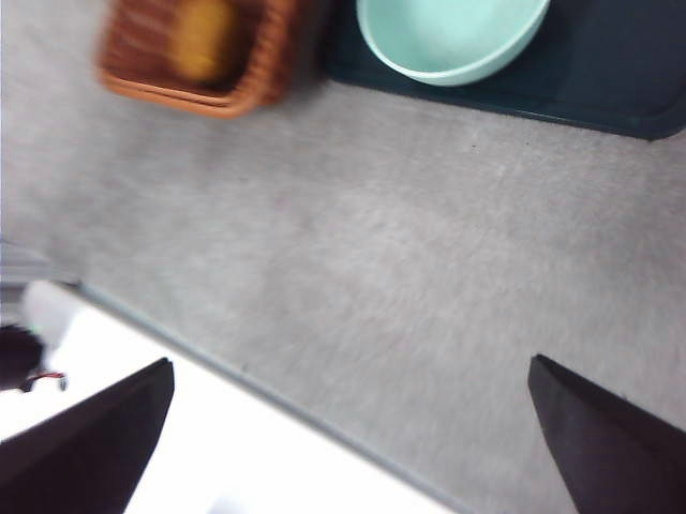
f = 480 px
wrist-cam vertical offset from the gripper axis to the basket at pixel [258, 75] - 6.7 centimetres up.
lateral correction for the basket at pixel [258, 75] - Left.
the tray at pixel [622, 75] left/right of gripper - Right.
fingertip plane to the basket at pixel [258, 75] - 26.5 centimetres.
